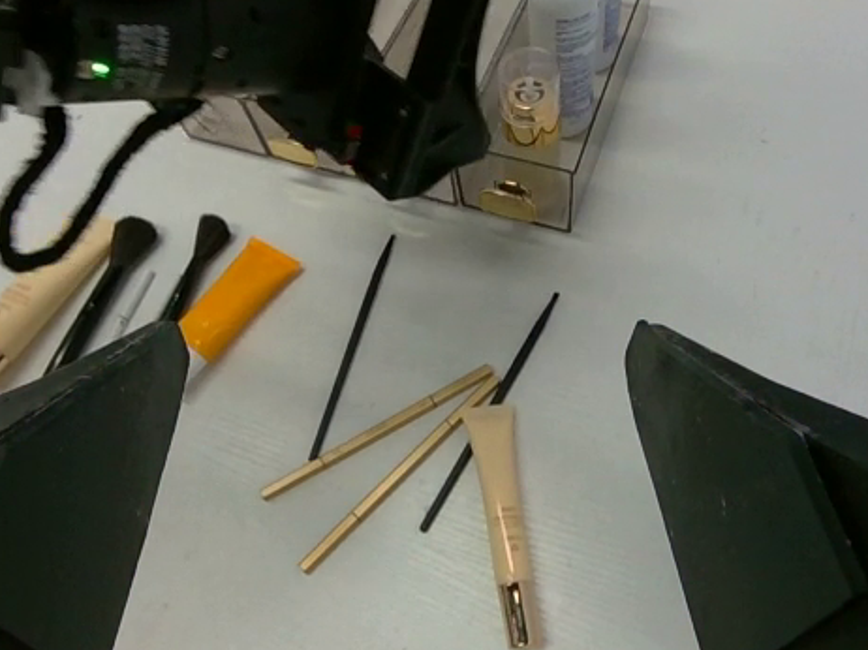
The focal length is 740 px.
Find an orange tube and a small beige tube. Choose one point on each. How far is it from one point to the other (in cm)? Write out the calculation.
Orange tube: pixel (263, 271), depth ≈ 50.3 cm
Small beige tube: pixel (489, 423), depth ≈ 42.2 cm
Offset across the image ≈ 16.5 cm
Depth offset = 50.3 - 42.2 = 8.1 cm
Distance = √(offset across the image² + depth offset²) = √(16.5² + 8.1²) = 18.4 cm
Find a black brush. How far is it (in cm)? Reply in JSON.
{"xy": [134, 235], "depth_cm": 53.5}
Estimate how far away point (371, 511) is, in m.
0.412
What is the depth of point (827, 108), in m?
0.510
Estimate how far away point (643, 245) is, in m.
0.476
